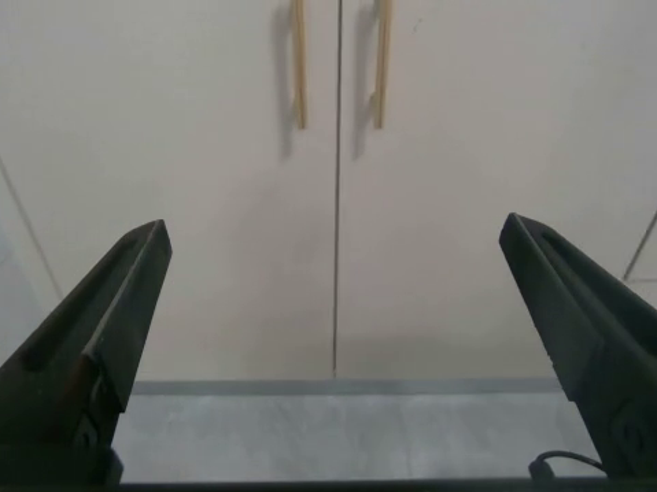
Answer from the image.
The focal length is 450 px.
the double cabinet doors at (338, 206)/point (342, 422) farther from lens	Point (342, 422).
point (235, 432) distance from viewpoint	76.7 centimeters.
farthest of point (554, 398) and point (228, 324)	Point (554, 398).
